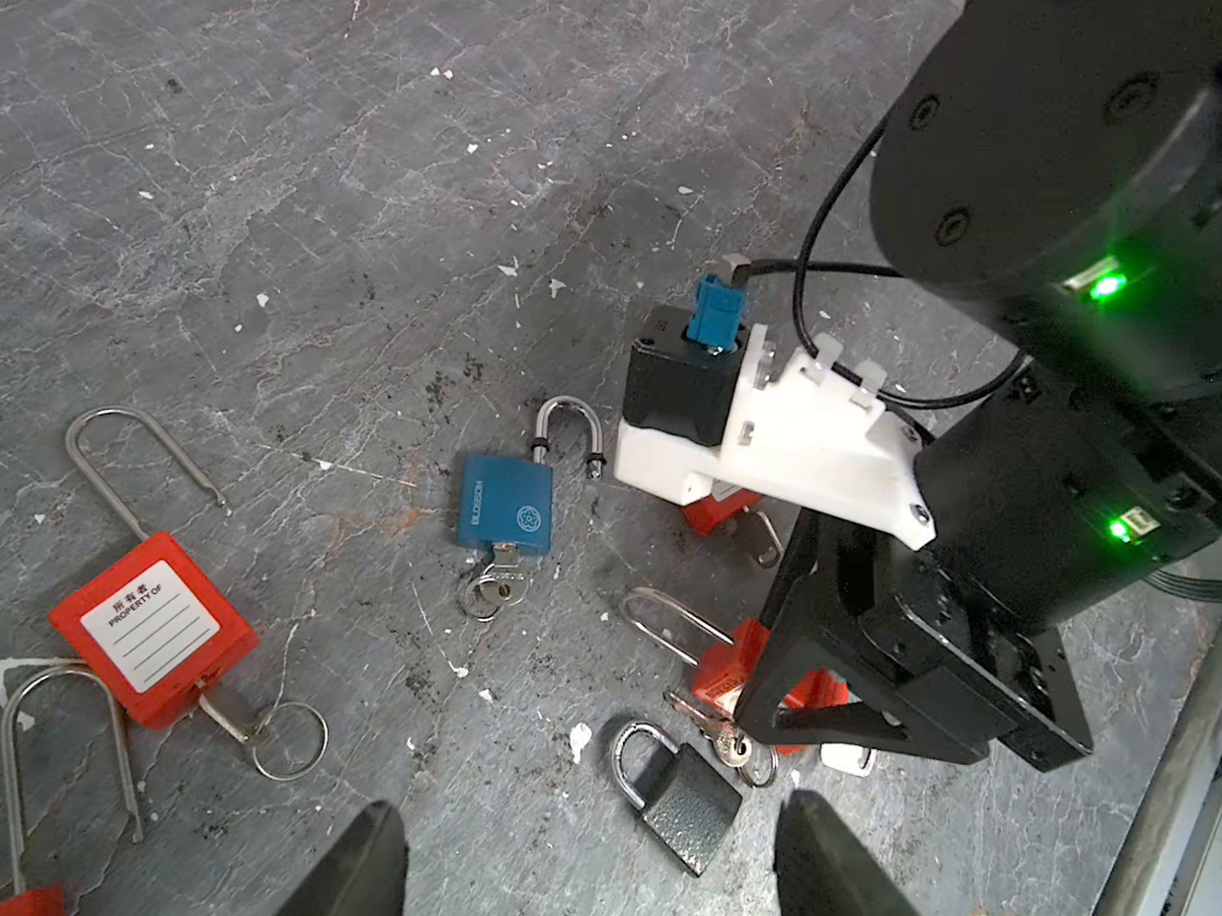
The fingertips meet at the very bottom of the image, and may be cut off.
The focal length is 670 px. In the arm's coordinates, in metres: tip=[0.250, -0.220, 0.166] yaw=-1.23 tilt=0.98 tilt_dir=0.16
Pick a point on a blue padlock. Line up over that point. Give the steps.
Blue padlock: pixel (503, 514)
Going straight down, the gripper lands at: (473, 848)
Offset right in the picture ≈ 0.002 m
Offset up in the picture ≈ 0.108 m
Picture right, in the arm's axes = (cos(yaw), sin(yaw)) = (cos(-1.23), sin(-1.23)) = (0.334, -0.942)
Picture up, in the arm's axes = (-sin(yaw), cos(yaw)) = (0.942, 0.334)
Move = offset right × picture right + offset up × picture up = 0.002 × (0.334, -0.942) + 0.108 × (0.942, 0.334) = (0.102, 0.034) m
New position = tip + move = (0.250, -0.220) + (0.102, 0.034) = (0.352, -0.186) m
Length of the move = √(0.102² + 0.034²) = 0.108 m
Lined up already (within 0.02 m)? 0.108 ≥ 0.02, so no
